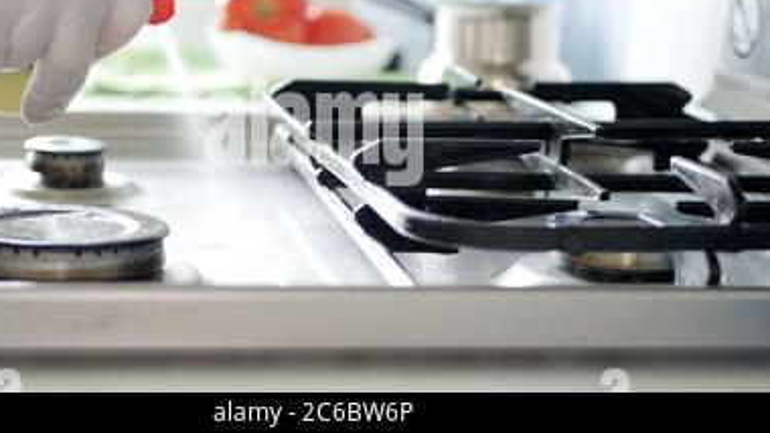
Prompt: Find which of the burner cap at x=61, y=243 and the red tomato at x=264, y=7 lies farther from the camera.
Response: The red tomato

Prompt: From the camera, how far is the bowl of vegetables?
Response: 7.5 feet

